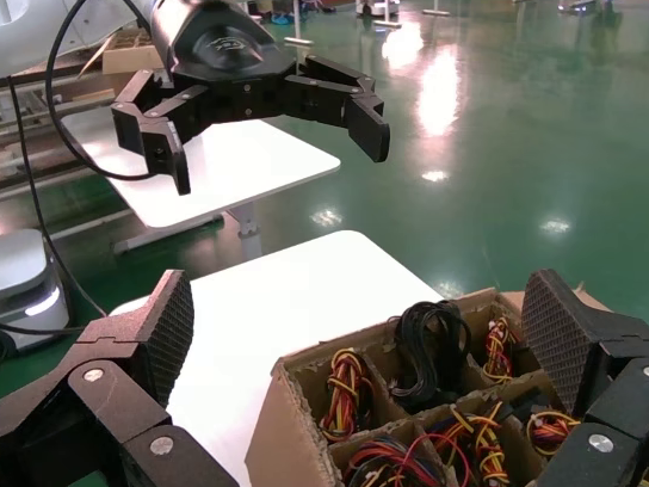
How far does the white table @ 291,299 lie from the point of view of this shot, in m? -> 0.92 metres
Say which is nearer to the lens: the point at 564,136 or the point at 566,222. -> the point at 566,222
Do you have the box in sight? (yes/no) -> yes
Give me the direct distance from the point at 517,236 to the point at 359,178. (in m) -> 0.82 metres
